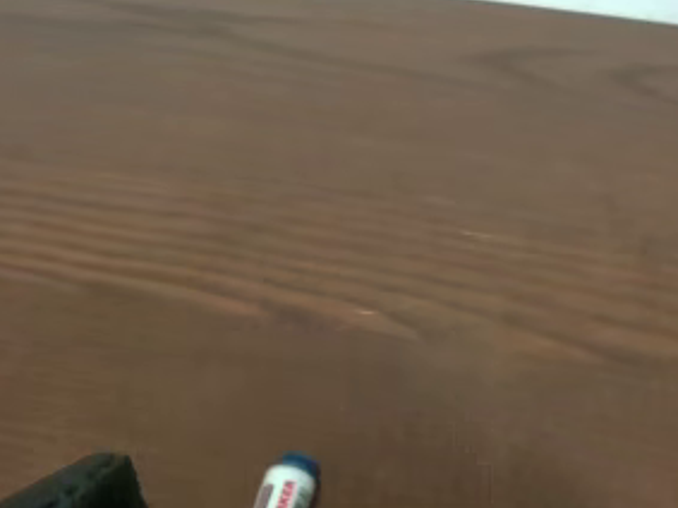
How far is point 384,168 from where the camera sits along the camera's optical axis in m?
0.41

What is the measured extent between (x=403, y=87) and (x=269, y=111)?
0.08m

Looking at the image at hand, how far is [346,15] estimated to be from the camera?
0.55 m

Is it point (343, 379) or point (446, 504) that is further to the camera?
point (343, 379)

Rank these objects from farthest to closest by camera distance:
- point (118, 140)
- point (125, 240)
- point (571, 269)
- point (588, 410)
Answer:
point (118, 140)
point (125, 240)
point (571, 269)
point (588, 410)

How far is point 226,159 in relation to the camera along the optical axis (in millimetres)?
417

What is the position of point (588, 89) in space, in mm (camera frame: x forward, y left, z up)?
(463, -154, 102)

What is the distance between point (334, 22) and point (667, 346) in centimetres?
34.0

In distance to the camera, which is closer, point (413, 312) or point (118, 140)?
point (413, 312)

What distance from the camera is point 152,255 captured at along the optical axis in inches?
14.25

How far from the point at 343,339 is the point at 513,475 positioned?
8.9 cm

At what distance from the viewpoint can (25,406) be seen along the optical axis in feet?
0.99

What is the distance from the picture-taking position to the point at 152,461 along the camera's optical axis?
0.916ft

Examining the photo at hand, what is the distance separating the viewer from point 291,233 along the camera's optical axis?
1.214 ft

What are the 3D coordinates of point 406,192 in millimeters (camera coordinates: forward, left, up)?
(390, -34, 31)

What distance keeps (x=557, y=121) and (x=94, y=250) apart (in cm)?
25.2

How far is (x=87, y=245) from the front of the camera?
368mm

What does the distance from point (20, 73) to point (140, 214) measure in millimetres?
166

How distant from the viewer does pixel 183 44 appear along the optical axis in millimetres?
520

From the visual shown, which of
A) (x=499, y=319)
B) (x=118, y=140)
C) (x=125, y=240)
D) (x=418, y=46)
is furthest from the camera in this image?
(x=418, y=46)

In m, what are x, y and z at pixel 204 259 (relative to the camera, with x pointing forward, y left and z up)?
(0.358, 0.056, -0.002)

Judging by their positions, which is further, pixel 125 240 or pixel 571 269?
pixel 125 240

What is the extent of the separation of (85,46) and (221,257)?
0.755ft
